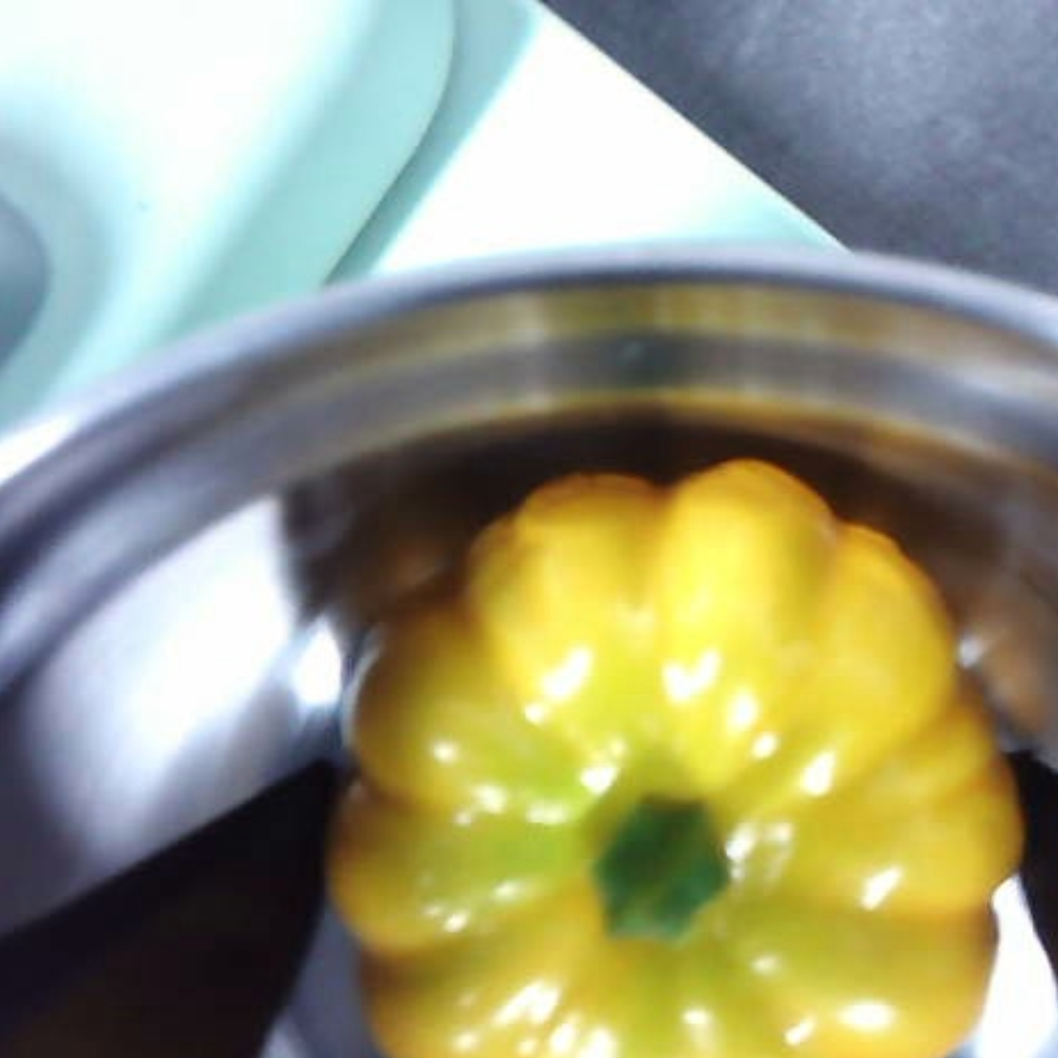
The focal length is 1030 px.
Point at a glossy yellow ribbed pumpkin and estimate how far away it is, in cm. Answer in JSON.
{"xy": [675, 894], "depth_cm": 8.9}
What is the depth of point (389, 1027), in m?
0.093
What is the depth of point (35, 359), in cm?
11.4
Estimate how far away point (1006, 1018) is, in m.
0.148
